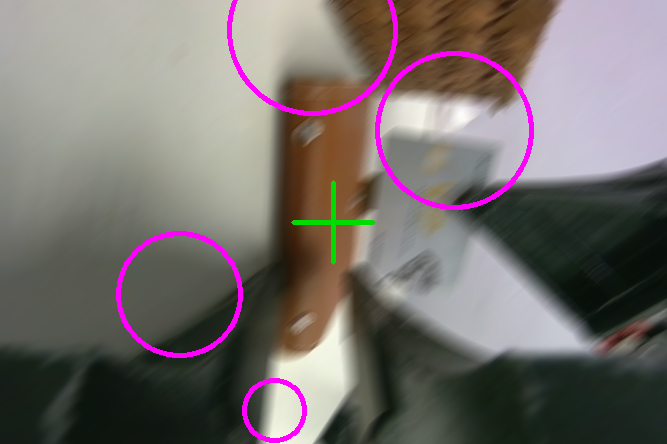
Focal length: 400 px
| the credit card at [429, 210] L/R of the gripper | right |
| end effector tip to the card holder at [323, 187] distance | 33 millimeters |
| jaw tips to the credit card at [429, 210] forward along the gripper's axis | 57 millimeters |
